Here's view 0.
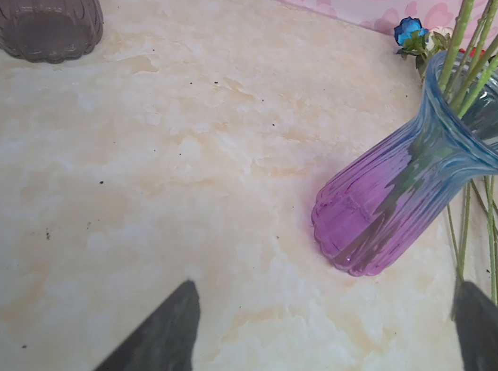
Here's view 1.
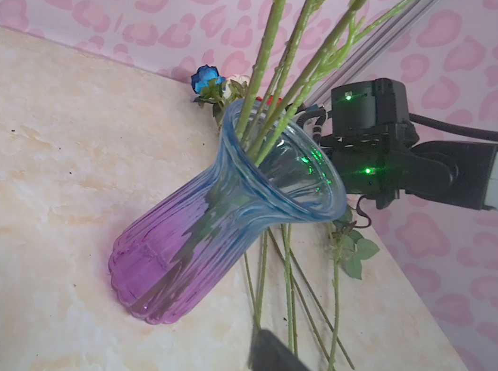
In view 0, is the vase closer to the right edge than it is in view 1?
yes

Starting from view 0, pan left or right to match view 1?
right

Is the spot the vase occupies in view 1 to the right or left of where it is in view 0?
left

